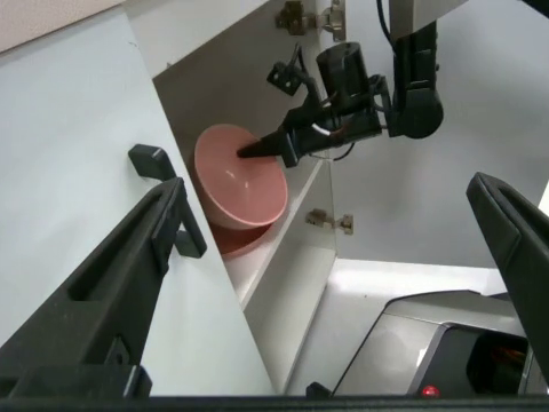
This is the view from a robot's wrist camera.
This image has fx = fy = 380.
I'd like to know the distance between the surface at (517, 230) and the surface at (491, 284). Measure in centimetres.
Roughly 93.3 cm.
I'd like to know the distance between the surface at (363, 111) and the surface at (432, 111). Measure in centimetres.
Roughly 8.2 cm.
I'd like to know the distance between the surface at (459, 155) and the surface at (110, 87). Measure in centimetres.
Roughly 59.3 cm.
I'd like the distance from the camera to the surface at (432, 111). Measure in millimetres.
Roughly 427 mm.
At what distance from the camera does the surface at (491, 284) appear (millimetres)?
Roughly 880 mm.
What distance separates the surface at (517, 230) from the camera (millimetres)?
Roughly 98 mm.
